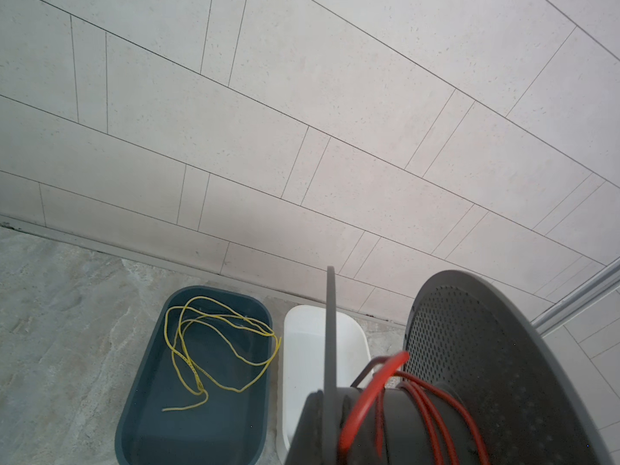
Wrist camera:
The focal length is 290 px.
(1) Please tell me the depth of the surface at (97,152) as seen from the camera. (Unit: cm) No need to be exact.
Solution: 47 cm
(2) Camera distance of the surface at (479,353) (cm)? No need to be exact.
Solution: 11 cm
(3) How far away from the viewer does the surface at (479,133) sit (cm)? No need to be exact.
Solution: 45 cm
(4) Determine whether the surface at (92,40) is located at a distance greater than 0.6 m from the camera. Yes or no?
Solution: No
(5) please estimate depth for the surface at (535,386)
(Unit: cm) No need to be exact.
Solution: 8 cm
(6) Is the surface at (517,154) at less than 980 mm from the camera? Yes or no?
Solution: Yes
